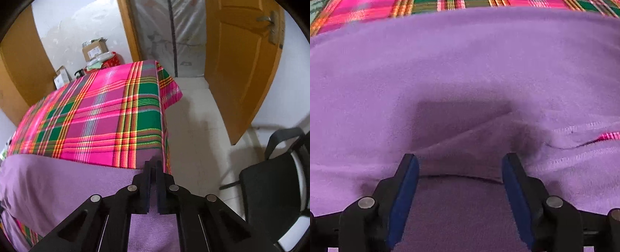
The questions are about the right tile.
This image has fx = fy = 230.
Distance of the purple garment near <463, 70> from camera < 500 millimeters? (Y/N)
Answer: Y.
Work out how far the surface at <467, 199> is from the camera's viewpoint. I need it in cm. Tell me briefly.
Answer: The surface at <467, 199> is at a depth of 14 centimeters.
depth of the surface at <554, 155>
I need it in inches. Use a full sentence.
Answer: The range from the camera to the surface at <554, 155> is 6 inches.
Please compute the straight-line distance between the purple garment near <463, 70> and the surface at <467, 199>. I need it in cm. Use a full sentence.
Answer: Taking depth into account, the purple garment near <463, 70> and the surface at <467, 199> are 12 centimeters apart.
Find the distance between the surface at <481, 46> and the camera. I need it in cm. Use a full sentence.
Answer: From where the picture was taken, the surface at <481, 46> is about 22 centimeters away.
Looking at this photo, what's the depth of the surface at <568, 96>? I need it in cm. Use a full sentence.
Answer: Seen from the camera, the surface at <568, 96> lies at a depth of 19 centimeters.
